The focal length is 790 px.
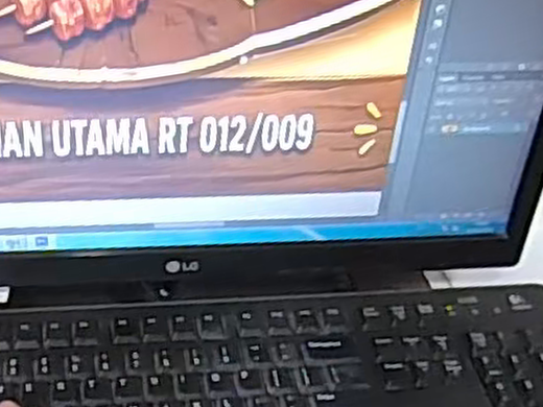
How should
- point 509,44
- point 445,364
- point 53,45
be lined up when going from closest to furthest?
1. point 53,45
2. point 509,44
3. point 445,364

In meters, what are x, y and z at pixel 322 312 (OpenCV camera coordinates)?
(0.032, 0.073, 0.553)

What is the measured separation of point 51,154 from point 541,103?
28.1 centimetres

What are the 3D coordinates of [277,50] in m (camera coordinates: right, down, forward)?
(0.002, -0.083, 0.434)

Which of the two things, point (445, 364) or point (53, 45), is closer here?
point (53, 45)

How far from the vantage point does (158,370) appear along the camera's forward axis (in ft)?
1.619

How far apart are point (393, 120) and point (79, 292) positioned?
255 mm

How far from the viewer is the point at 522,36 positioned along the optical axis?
1.522 feet

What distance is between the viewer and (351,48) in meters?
0.446

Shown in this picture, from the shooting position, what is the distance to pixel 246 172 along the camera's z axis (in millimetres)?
470

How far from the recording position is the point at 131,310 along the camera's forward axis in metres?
0.527

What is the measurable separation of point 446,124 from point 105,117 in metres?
0.197

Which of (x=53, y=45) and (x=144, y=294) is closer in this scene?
(x=53, y=45)

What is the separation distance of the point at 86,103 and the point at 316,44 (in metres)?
0.129

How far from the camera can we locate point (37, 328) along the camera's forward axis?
0.500 metres

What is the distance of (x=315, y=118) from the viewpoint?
463 mm

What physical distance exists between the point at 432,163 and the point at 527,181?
62 mm

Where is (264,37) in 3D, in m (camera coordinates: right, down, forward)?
(-0.004, -0.088, 0.425)

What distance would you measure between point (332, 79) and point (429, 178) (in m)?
0.094

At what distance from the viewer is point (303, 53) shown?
440mm

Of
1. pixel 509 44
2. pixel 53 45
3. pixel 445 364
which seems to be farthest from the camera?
pixel 445 364

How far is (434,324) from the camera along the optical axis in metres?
0.564
